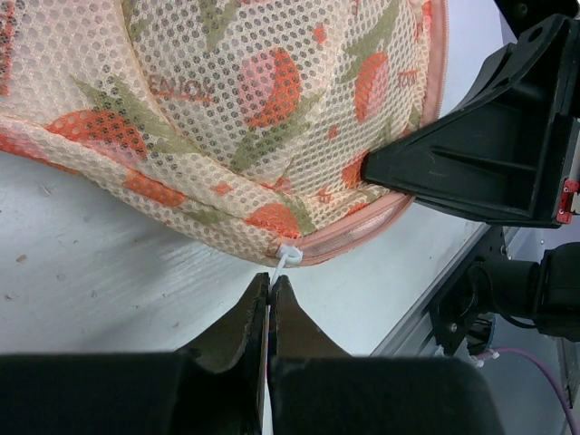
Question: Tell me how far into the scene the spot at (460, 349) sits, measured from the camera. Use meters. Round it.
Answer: Approximately 0.41 m.

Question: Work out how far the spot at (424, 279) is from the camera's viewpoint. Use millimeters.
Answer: Approximately 354 mm.

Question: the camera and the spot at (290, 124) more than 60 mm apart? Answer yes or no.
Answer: Yes

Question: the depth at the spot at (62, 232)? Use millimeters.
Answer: I'd say 150 mm.

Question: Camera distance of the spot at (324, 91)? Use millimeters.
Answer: Depth: 133 mm.

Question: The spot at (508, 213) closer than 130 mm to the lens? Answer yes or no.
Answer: No

